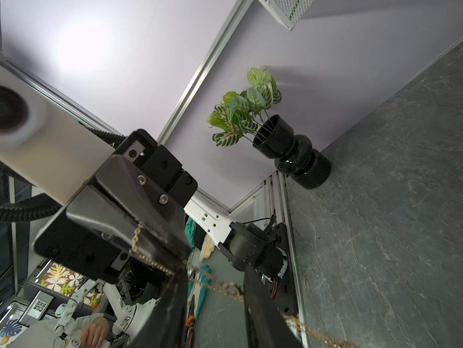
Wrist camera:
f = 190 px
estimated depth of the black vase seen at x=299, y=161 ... 45 centimeters
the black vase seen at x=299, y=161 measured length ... 19 centimeters
